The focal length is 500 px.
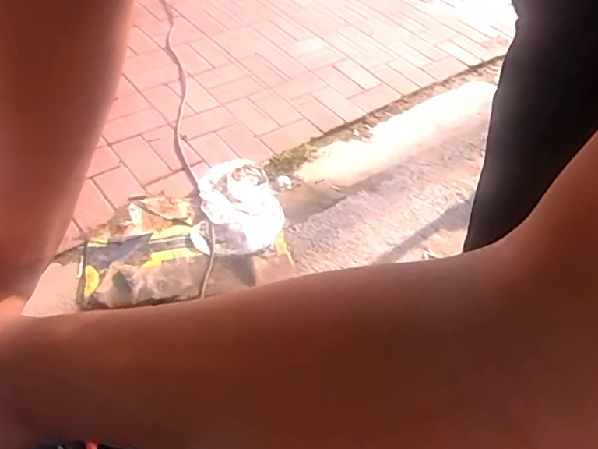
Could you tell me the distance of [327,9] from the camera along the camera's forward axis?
6.941ft

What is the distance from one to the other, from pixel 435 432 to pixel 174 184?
4.255 ft

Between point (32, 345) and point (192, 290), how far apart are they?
2.936 feet

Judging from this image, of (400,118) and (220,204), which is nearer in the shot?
(220,204)

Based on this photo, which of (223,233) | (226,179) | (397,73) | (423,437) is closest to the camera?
(423,437)

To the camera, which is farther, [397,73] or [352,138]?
[397,73]

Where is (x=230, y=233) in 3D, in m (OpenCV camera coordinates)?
(-0.170, 0.022, 1.252)

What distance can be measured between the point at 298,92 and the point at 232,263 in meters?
0.794

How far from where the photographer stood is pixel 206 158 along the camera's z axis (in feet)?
4.757

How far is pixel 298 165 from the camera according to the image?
146.6cm

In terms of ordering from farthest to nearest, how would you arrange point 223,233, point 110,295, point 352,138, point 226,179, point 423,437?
point 352,138 > point 226,179 > point 223,233 > point 110,295 > point 423,437

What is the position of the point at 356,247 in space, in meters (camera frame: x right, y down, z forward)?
(0.144, 0.058, 1.264)

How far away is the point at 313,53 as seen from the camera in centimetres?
188.5

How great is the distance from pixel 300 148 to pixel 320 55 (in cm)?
55.0

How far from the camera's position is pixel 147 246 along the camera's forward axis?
47.89 inches

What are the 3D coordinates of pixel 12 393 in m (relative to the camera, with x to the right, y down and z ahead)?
(-0.141, 0.083, 0.247)

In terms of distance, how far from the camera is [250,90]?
172.0cm

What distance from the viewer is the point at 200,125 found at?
1540 mm

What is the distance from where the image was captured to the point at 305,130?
158.4 cm

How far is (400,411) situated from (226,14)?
2008mm

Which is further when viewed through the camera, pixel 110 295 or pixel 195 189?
pixel 195 189

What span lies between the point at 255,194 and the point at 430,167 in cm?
54.0

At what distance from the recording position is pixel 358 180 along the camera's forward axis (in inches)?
56.53
